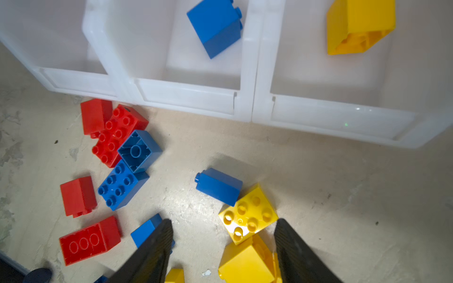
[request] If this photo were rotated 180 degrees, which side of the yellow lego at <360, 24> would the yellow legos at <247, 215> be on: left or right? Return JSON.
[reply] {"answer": "right"}
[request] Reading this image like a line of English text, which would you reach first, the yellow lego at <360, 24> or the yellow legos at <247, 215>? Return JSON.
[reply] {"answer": "the yellow legos"}
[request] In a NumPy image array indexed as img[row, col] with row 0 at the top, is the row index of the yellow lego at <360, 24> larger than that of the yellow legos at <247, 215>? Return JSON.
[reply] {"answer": "no"}
